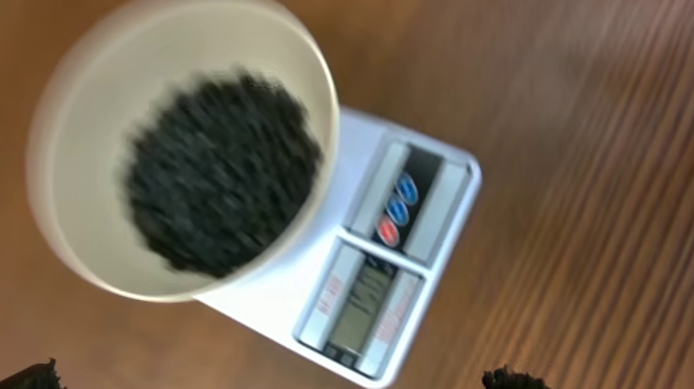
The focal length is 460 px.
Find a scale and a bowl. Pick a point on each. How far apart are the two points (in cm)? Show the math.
Scale: pixel (336, 299), depth ≈ 27.4 cm
Bowl: pixel (201, 28), depth ≈ 26.2 cm
Offset in the image plane ≈ 17.5 cm
Depth offset = 27.4 - 26.2 = 1.2 cm
Straight-line distance = √(offset in the image plane² + depth offset²) = √(17.5² + 1.2²) = 17.5 cm
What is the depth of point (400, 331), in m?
0.265
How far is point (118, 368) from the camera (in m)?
0.324
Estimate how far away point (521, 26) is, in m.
0.301
